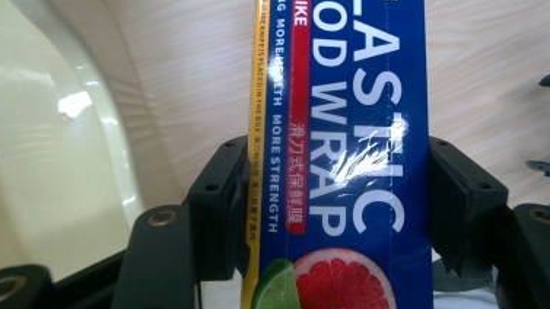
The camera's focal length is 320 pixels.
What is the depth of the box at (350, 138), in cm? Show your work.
Real span ≈ 5.2 cm
Edges: (250, 138), (428, 138)
Apparent span = 428 - 250 = 178 px
Distance from the camera = focal length * real span / apparent span = 320 * 5.2 / 178 = 9.3 cm
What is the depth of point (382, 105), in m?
0.094
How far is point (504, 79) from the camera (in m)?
0.394
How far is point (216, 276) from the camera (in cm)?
7.6
